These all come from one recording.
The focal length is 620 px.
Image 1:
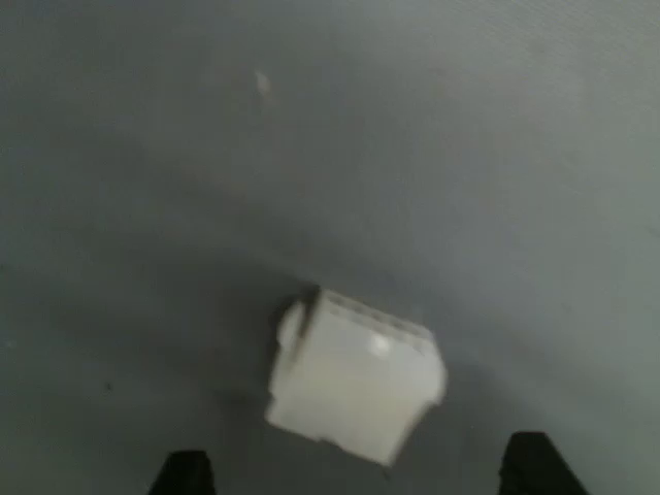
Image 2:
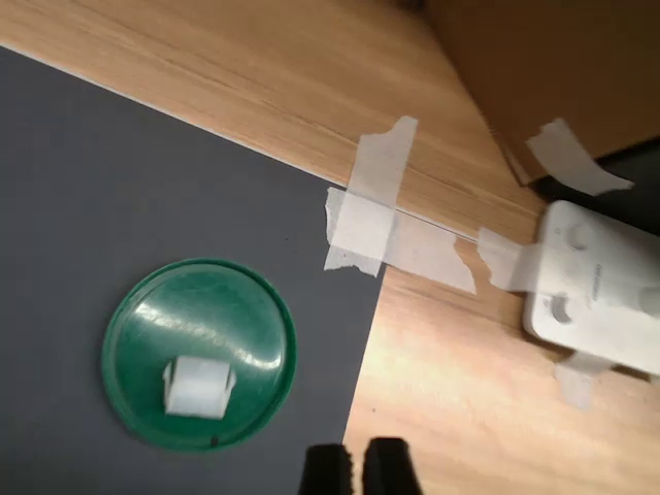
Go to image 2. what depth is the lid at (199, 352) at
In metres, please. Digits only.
0.292

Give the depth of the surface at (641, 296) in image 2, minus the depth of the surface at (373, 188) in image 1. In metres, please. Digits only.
0.272

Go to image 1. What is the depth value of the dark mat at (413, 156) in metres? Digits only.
0.109

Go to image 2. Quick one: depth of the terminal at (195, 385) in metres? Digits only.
0.275

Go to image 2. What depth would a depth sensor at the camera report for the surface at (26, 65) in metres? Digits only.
0.287

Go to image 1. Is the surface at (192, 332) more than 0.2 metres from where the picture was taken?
Nope

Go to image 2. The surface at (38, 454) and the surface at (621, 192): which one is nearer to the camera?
surface at (38, 454)

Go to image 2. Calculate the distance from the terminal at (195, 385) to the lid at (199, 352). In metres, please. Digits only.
0.020

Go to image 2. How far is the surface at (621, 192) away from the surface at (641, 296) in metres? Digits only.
0.071

